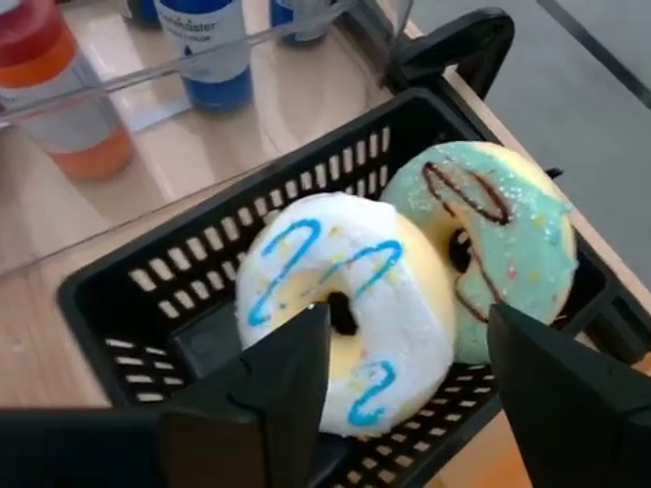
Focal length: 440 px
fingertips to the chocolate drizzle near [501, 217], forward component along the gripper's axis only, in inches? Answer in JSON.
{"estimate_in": 1.6}
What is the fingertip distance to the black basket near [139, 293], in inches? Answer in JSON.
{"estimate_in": 4.0}
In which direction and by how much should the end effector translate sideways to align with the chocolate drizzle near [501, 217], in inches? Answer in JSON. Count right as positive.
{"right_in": 1.2}
